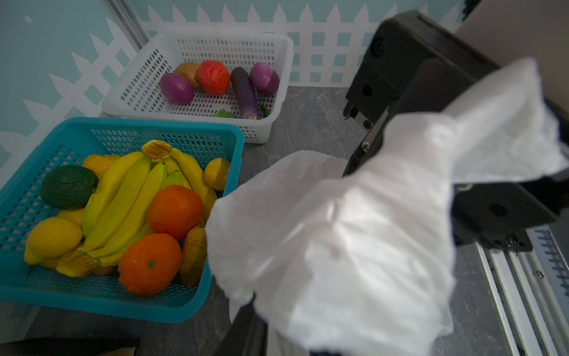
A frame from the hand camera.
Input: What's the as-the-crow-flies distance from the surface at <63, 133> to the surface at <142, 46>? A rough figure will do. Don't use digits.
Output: two hundred seventy-six millimetres
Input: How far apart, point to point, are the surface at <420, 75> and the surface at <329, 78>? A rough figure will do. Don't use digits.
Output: five hundred thirty-eight millimetres
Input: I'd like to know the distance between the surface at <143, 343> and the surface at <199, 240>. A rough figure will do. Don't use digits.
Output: one hundred seventy millimetres
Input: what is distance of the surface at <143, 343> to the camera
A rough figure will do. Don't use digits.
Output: two hundred ninety-four millimetres
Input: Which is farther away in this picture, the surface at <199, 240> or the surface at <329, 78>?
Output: the surface at <329, 78>
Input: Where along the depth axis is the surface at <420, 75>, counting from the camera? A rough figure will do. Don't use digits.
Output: seventy-two millimetres
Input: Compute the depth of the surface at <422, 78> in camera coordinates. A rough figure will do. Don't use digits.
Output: seventy-two millimetres
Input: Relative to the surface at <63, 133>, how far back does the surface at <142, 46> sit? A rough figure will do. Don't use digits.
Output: one hundred forty-six millimetres
